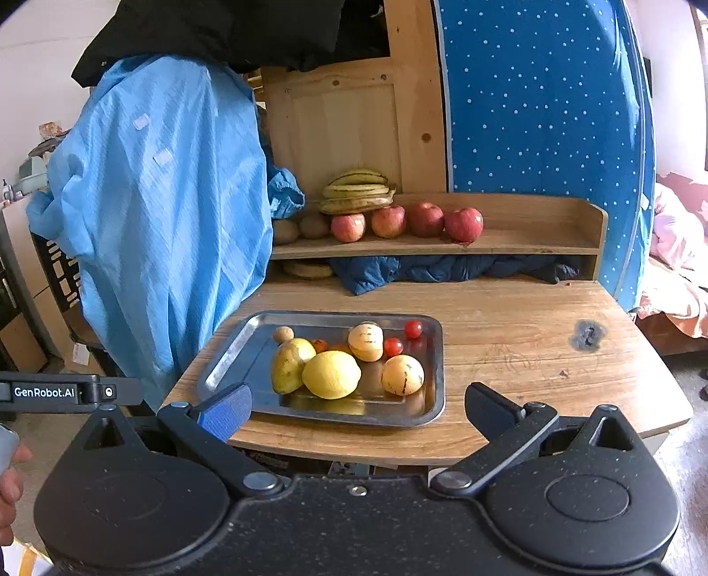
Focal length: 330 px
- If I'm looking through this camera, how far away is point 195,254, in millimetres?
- Somewhere near 489 millimetres.
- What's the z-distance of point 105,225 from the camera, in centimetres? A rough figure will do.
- The depth is 39 centimetres.
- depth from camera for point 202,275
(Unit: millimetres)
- Depth: 494 millimetres.
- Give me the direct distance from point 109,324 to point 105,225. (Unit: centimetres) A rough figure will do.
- Around 19 centimetres, point to point.
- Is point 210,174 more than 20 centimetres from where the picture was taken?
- Yep.
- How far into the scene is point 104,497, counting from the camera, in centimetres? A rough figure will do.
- 4 centimetres, roughly.
